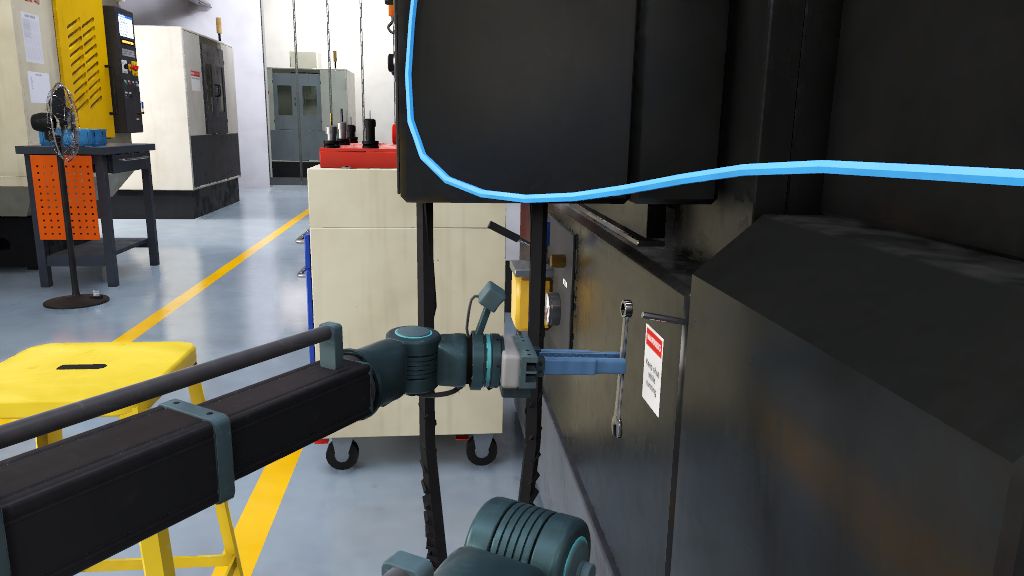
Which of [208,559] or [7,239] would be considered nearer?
[208,559]

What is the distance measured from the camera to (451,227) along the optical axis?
2043mm

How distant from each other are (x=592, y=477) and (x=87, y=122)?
5.27 meters

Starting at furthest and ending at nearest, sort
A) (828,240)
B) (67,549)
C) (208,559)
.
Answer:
(208,559) > (828,240) > (67,549)

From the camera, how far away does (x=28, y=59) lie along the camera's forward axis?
457.1cm

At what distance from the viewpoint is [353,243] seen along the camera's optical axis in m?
2.02

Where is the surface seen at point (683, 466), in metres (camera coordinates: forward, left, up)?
(0.887, -0.208, -0.216)

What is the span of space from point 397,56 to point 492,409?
1.46m

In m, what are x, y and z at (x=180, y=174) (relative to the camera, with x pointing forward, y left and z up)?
(7.459, 3.378, 1.157)

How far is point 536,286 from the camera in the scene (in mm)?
989

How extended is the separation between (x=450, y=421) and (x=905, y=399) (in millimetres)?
1786

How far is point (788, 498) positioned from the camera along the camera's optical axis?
62.2cm

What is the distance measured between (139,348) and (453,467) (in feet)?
3.91

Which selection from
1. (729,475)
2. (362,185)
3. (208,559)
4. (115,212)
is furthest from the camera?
(115,212)

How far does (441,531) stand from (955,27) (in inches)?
34.02

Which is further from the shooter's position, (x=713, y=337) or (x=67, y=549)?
(x=713, y=337)

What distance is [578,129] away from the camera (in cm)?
89.8

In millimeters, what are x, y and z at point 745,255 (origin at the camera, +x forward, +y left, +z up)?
(794, -253, 35)

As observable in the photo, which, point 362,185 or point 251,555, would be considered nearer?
point 251,555

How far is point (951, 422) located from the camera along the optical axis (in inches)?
16.83

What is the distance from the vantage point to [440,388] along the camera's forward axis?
84.37 inches

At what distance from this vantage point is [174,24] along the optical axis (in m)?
10.66

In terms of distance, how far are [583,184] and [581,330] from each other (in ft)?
2.07
